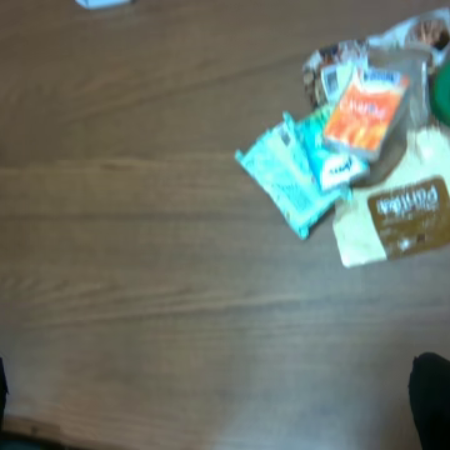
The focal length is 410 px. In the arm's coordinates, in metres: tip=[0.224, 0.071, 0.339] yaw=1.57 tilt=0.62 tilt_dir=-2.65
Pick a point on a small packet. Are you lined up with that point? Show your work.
Small packet: pixel (438, 200)
Spot straight below the gripper: (324, 292)
Offset right in the image: about 0.103 m
Offset up in the image: about 0.085 m
Image right, in the arm's axes = (cos(yaw), sin(yaw)) = (cos(1.57), sin(1.57)) = (0.001, 1.000)
Image up, in the arm's axes = (-sin(yaw), cos(yaw)) = (-1.000, 0.001)
Move = offset right * image right + offset up * image up = 0.103 * (0.001, 1.000) + 0.085 * (-1.000, 0.001) = (-0.085, 0.103) m
Goal = tip + move = (0.224, 0.071) + (-0.085, 0.103) = (0.139, 0.174) m
Length of the move = sqrt((-0.085)^2 + 0.103^2) = 0.134 m
Lined up (within 0.02 m)? 0.134 >= 0.02, so no
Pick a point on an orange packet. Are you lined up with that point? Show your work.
Orange packet: pixel (365, 114)
Spot straight below the gripper: (324, 292)
Offset right in the image: about 0.043 m
Offset up in the image: about 0.156 m
Image right, in the arm's axes = (cos(yaw), sin(yaw)) = (cos(1.57), sin(1.57)) = (0.001, 1.000)
Image up, in the arm's axes = (-sin(yaw), cos(yaw)) = (-1.000, 0.001)
Move = offset right * image right + offset up * image up = 0.043 * (0.001, 1.000) + 0.156 * (-1.000, 0.001) = (-0.156, 0.043) m
Goal = tip + move = (0.224, 0.071) + (-0.156, 0.043) = (0.068, 0.114) m
Length of the move = sqrt((-0.156)^2 + 0.043^2) = 0.162 m
Lined up (within 0.02 m)? 0.162 >= 0.02, so no
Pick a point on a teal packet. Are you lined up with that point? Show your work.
Teal packet: pixel (274, 163)
Spot straight below the gripper: (324, 292)
Offset right in the image: about -0.048 m
Offset up in the image: about 0.137 m
Image right, in the arm's axes = (cos(yaw), sin(yaw)) = (cos(1.57), sin(1.57)) = (0.001, 1.000)
Image up, in the arm's axes = (-sin(yaw), cos(yaw)) = (-1.000, 0.001)
Move = offset right * image right + offset up * image up = -0.048 * (0.001, 1.000) + 0.137 * (-1.000, 0.001) = (-0.137, -0.048) m
Goal = tip + move = (0.224, 0.071) + (-0.137, -0.048) = (0.087, 0.023) m
Length of the move = sqrt((-0.137)^2 + (-0.048)^2) = 0.145 m
Lined up (within 0.02 m)? 0.145 >= 0.02, so no
